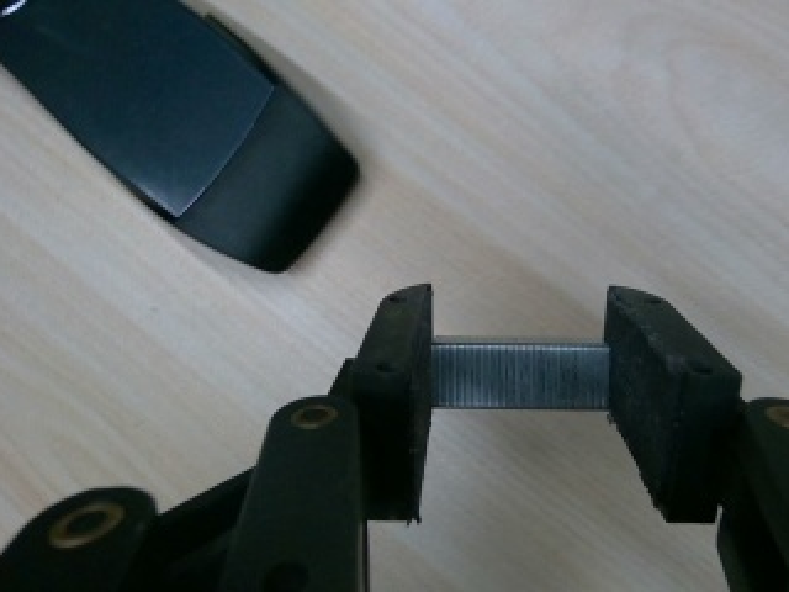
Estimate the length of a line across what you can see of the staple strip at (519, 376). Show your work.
True size ≈ 1.2 cm
Endpoints: (519, 407), (520, 343)
Apparent size = sqrt((520 - 519)^2 + (407 - 343)^2) = 64 px
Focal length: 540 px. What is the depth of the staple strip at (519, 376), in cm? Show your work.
Distance from the camera = focal length * true size / apparent size = 540 * 1.2 / 64 = 10.1 cm
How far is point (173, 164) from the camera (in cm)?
13.6
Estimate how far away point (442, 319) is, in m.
0.145
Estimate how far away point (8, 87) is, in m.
0.160
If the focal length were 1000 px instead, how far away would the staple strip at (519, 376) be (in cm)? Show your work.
Distance from the camera = focal length * true size / apparent size = 1000 * 1.2 / 64 = 18.8 cm
